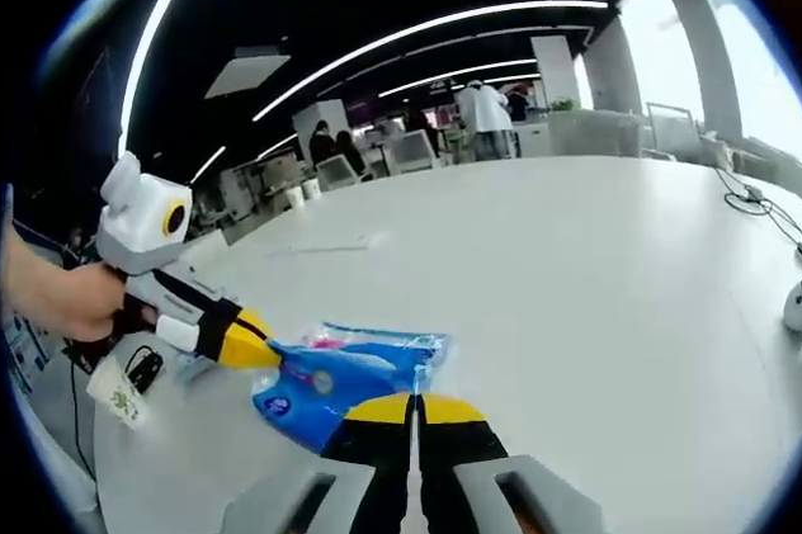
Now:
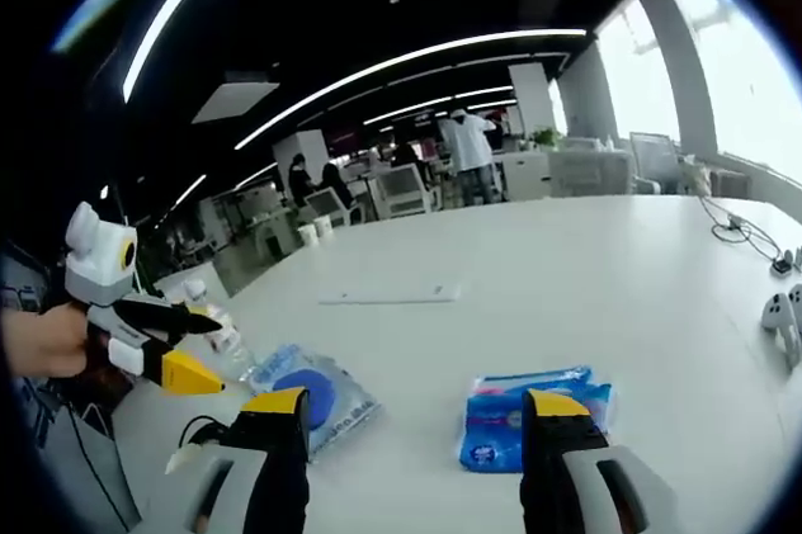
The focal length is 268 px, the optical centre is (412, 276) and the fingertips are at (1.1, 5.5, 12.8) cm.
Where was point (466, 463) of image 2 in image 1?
[261, 410]
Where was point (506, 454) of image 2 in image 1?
[299, 414]
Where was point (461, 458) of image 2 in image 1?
[256, 403]
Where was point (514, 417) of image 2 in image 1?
[319, 379]
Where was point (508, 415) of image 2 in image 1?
[314, 374]
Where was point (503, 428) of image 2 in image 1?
[307, 386]
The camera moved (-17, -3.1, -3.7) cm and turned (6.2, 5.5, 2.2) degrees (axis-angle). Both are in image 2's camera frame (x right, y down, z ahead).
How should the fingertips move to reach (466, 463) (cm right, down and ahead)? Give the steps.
In image 1: (261, 410)
Lens distortion: too large to triangulate
Depth by eye ≈ 18.0 cm
Right of the camera ≈ 4.5 cm
Down from the camera ≈ 15.6 cm
Offset = (right, down, depth) - fingertips = (4.5, 15.6, 18.0) - (1.1, 5.5, 12.8) = (3.4, 10.1, 5.2) cm
Between the fingers? no
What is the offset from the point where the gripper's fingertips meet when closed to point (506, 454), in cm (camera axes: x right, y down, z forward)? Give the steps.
In image 1: (299, 414)
Lens distortion: too large to triangulate
Depth by eye ≈ 17.8 cm
Right of the camera ≈ 7.9 cm
Down from the camera ≈ 15.0 cm
Offset = (right, down, depth) - fingertips = (7.9, 15.0, 17.8) - (1.1, 5.5, 12.8) = (6.8, 9.5, 5.0) cm
Between the fingers? no
